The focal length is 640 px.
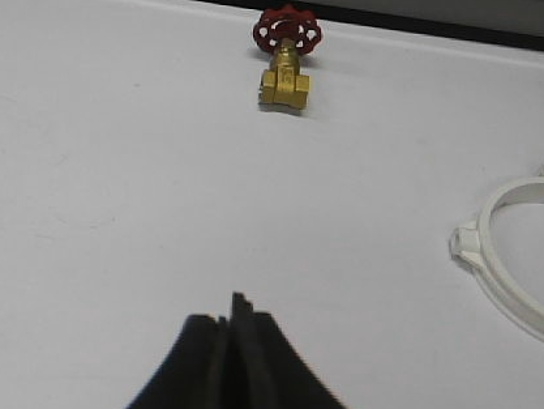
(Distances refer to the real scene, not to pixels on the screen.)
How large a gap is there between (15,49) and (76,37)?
0.05 metres

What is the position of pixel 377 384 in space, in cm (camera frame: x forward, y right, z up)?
(34.9, 5.6, -9.7)

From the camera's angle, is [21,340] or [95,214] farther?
[95,214]

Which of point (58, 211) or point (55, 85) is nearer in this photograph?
point (58, 211)

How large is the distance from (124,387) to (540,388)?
0.745 ft

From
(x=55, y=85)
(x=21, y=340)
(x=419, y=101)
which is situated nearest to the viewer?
(x=21, y=340)

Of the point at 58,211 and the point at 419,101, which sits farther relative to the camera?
the point at 419,101

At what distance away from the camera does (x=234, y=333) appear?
0.384 ft

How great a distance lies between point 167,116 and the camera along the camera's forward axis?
450 mm

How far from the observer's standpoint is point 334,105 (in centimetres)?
48.9

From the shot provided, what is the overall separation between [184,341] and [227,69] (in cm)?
40.4

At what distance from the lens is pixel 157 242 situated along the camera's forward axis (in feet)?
1.25

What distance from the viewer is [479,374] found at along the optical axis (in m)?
0.36

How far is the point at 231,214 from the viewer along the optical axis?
40.4 centimetres

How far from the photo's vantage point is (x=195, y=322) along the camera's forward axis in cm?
12.2

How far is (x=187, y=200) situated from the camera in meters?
0.41

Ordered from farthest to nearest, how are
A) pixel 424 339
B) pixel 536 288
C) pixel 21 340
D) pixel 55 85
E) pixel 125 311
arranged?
pixel 55 85 > pixel 536 288 > pixel 424 339 > pixel 125 311 > pixel 21 340

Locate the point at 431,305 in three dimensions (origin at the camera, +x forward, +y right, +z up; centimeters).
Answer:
(38.9, 9.4, -6.0)

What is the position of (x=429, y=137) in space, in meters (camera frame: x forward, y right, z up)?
(0.484, 0.116, 0.049)

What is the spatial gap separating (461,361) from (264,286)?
11.7 cm

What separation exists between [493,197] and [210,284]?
0.646ft

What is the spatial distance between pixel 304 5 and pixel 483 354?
13.07 inches

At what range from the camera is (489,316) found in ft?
1.28
